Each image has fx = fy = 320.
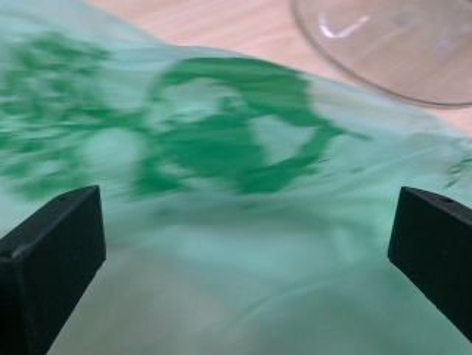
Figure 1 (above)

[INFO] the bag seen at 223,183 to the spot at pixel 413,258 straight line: 6 centimeters.
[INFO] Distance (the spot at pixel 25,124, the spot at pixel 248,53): 12 centimeters.
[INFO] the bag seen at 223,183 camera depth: 12 centimeters.
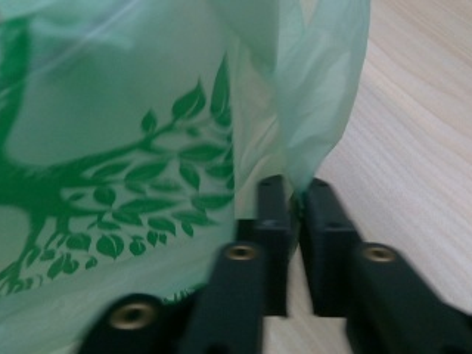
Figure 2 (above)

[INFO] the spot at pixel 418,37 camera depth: 23 centimeters.
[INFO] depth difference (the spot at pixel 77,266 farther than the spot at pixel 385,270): 12 centimeters.
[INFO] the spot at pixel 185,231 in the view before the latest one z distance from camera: 10 centimeters.
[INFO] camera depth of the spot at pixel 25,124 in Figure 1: 13 centimeters.
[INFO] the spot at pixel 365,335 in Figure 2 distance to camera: 6 centimeters.
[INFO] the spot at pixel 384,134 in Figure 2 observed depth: 20 centimeters.
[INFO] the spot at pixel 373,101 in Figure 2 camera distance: 22 centimeters.
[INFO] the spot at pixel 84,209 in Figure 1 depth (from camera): 8 centimeters.
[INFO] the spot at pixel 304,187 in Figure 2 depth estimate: 10 centimeters.
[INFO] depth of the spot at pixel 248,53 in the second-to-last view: 17 centimeters.
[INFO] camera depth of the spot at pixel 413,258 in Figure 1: 9 centimeters.
